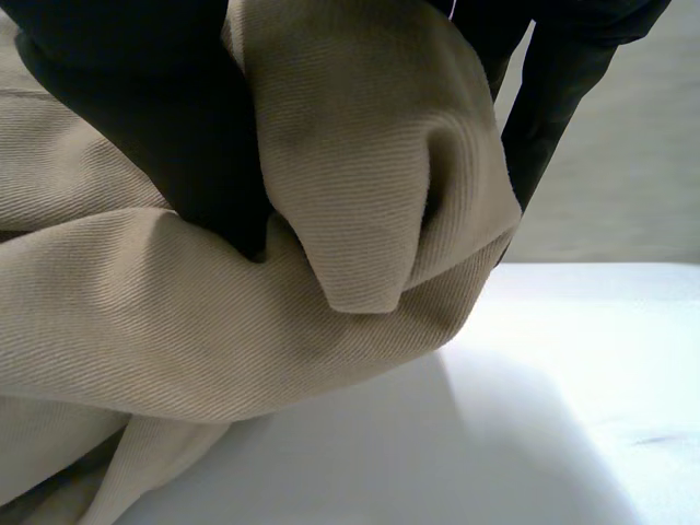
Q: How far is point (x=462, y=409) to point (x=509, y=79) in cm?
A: 43.9
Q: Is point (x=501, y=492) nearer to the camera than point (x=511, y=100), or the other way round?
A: point (x=501, y=492)
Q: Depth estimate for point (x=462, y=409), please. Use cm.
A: 21.9
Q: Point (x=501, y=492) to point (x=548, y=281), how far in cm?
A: 34.6
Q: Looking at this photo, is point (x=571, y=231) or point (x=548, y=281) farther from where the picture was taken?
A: point (x=571, y=231)
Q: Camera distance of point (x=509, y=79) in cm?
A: 51.6
